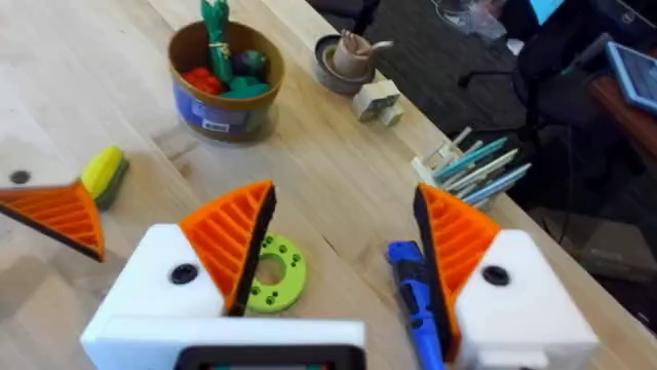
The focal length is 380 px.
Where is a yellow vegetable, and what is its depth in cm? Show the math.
Position in the image: (101, 169)
Opposite edges: (90, 162), (112, 177)
Span in the image = √((112 − 90)² + (177 − 162)²) = 27 px
Real span ≈ 3.1 cm
Distance = focal length × real span / span in the image = 380 × 3.1 / 27 = 43.6 cm
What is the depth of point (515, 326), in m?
0.109
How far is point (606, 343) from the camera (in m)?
0.554
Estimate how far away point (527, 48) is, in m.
1.722
